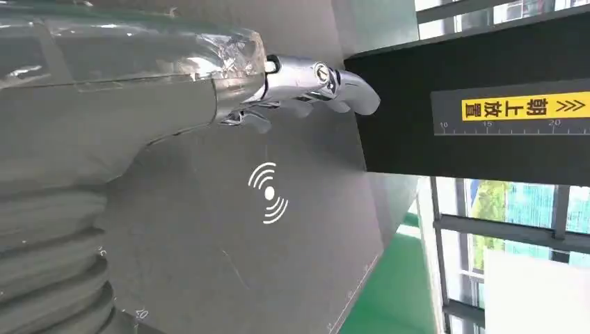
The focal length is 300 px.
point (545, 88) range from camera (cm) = 24
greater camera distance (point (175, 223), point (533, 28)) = point (533, 28)
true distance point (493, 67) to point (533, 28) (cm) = 4
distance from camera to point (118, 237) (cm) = 16
